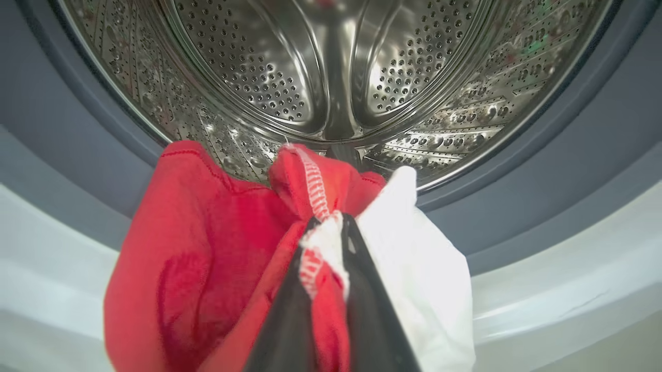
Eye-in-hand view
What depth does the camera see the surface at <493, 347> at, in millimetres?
195 millimetres

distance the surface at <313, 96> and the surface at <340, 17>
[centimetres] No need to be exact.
13 centimetres

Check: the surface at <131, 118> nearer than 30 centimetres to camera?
yep

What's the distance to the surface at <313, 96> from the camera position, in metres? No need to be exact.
0.44 metres

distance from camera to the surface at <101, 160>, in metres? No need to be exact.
0.13 metres

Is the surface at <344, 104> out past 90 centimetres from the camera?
nope

